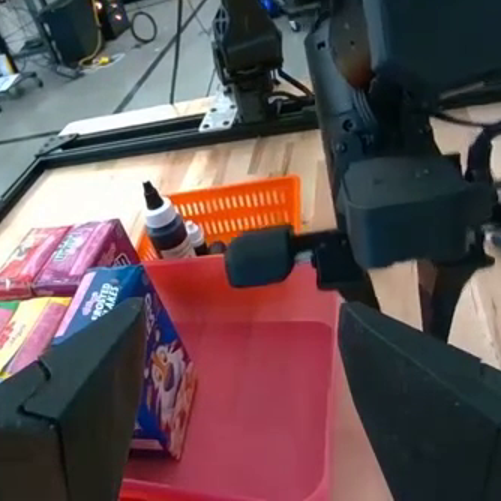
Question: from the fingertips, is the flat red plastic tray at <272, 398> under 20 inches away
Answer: Yes

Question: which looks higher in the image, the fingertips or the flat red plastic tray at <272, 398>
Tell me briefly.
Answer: The fingertips are higher in the image.

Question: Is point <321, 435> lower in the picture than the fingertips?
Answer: Yes.

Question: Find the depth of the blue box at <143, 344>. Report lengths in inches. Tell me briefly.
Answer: 3.9 inches.

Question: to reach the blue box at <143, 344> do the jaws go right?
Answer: No

